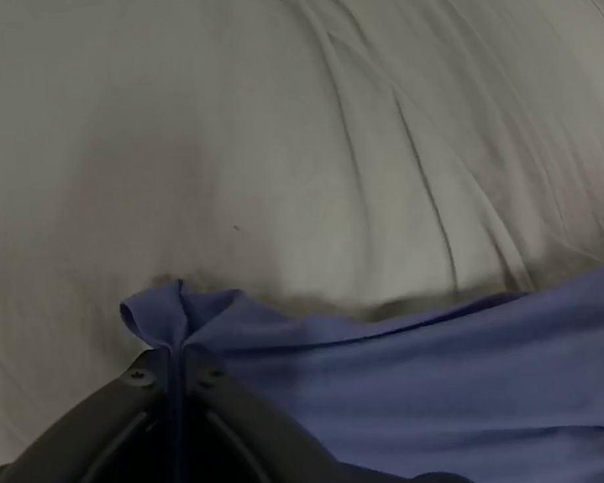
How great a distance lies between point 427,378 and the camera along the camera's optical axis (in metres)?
0.139

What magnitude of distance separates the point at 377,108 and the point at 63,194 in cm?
14.3

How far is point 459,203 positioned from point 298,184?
0.080 m

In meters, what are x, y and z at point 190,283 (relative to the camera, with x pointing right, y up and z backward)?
(-0.035, -0.014, -0.118)

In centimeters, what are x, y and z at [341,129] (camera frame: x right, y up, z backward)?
(1.9, 4.8, -16.0)

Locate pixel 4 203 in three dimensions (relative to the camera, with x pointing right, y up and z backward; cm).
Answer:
(-10.4, 1.1, -10.2)

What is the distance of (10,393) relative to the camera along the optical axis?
86 millimetres

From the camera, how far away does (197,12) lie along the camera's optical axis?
16.0 centimetres

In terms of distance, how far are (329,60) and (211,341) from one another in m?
0.142

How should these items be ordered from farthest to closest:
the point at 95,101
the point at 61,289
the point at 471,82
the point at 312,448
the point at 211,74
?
the point at 471,82 → the point at 211,74 → the point at 95,101 → the point at 61,289 → the point at 312,448

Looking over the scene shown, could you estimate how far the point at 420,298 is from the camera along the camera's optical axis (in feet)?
0.477

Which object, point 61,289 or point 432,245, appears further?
point 432,245

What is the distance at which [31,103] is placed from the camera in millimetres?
116

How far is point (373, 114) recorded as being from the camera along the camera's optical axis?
16.9 centimetres

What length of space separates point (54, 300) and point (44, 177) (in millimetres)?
47

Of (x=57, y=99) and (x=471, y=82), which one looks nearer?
(x=57, y=99)

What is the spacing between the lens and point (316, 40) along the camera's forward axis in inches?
6.97

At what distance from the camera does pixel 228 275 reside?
0.123 m

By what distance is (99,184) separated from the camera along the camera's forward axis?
0.384 feet

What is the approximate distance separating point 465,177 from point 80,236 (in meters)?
0.171

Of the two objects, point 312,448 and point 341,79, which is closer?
point 312,448

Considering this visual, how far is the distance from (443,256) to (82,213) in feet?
0.468

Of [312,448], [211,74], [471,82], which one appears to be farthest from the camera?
[471,82]
